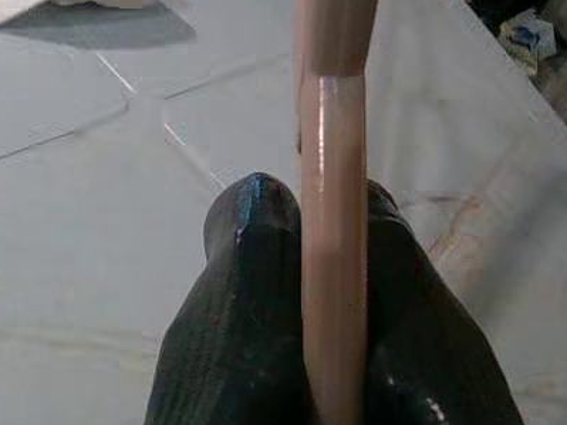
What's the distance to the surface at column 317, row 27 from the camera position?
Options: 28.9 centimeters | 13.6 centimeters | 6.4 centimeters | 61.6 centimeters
6.4 centimeters

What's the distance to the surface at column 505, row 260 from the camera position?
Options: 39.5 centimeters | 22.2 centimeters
22.2 centimeters

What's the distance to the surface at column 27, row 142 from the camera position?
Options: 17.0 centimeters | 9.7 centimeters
17.0 centimeters

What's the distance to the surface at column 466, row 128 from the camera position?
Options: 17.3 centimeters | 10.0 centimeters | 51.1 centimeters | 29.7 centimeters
29.7 centimeters

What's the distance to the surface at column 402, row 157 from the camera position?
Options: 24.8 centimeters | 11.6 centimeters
24.8 centimeters

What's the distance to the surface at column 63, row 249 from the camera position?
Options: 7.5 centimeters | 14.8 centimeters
14.8 centimeters

